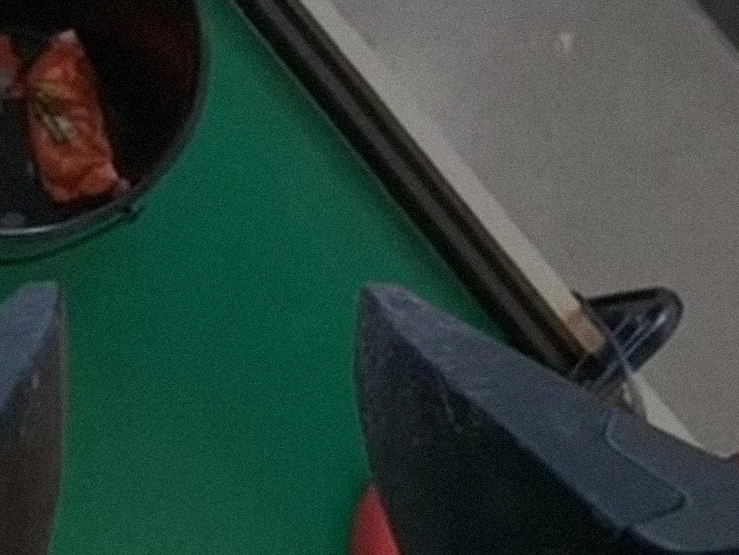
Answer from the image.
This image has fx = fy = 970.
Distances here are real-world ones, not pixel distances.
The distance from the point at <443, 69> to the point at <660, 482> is one hundred forty-five centimetres.
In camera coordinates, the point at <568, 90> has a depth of one hundred fifty-six centimetres.
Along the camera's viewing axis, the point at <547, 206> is one hundred fifty-one centimetres out.
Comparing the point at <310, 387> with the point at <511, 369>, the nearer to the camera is the point at <511, 369>.
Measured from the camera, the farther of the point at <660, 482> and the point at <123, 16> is the point at <123, 16>.
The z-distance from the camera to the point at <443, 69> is one hundred forty-eight centimetres.
